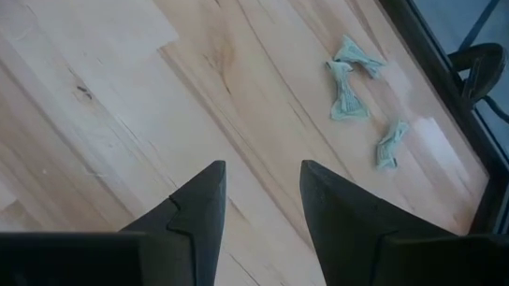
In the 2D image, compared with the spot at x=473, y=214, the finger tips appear higher.
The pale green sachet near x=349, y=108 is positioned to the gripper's right.
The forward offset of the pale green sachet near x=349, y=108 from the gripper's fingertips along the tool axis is 15cm.
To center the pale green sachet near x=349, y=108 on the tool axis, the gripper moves 9cm right and 3cm down.
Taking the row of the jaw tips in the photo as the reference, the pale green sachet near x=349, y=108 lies above it.
